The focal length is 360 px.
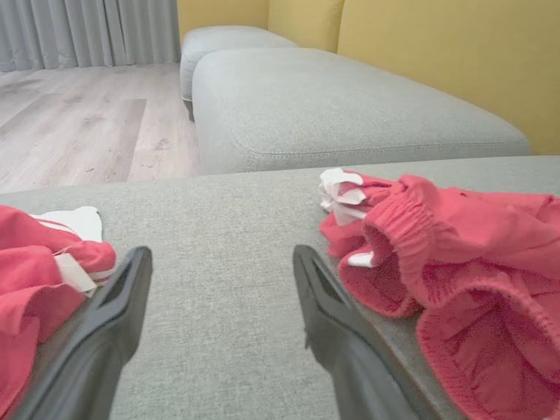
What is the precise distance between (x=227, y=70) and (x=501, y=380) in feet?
3.379

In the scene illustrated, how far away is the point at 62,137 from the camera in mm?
1529

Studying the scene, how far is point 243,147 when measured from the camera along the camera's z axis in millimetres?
602

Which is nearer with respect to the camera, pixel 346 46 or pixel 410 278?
pixel 410 278

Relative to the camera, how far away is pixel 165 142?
1.530m

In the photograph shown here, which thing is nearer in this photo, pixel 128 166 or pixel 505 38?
pixel 505 38

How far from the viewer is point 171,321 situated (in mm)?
201

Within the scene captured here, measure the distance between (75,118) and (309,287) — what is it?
208.5cm

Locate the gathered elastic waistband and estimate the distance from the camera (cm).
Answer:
[440, 347], 18.3 cm

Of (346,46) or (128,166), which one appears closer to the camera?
(128,166)

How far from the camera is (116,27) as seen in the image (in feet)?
10.191

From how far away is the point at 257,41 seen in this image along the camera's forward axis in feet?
5.804

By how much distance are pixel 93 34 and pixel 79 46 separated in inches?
6.65

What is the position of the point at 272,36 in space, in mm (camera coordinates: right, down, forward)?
(-49, -954, 2015)

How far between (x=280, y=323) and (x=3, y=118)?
2231 mm

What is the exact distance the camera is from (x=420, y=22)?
3.510 feet

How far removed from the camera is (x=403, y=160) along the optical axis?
0.627 m

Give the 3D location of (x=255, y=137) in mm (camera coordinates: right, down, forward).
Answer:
(-43, -123, 615)
